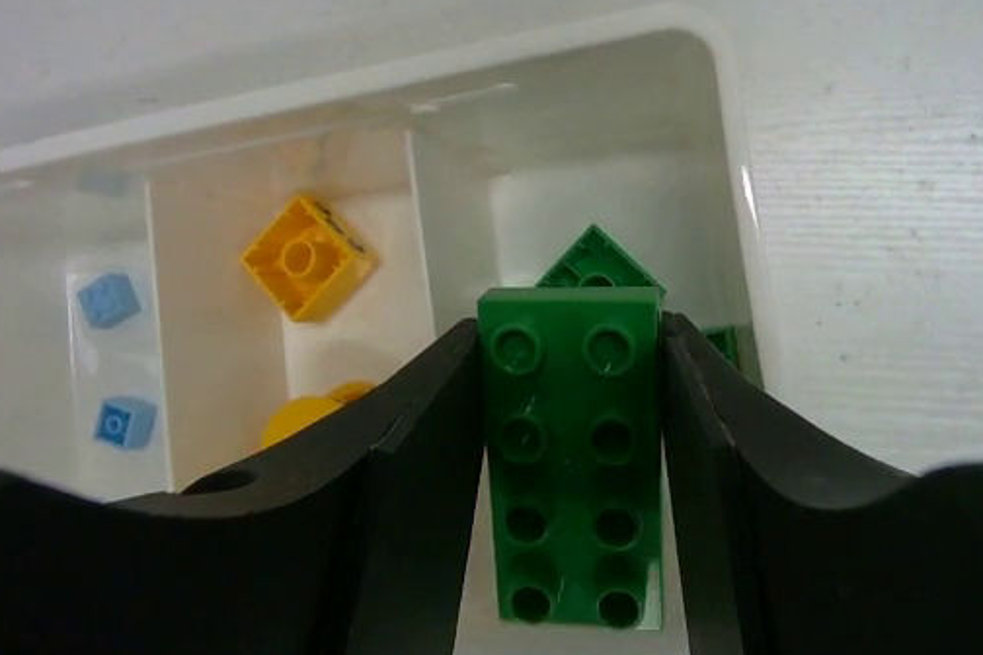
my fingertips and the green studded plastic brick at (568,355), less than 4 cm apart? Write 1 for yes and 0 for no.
1
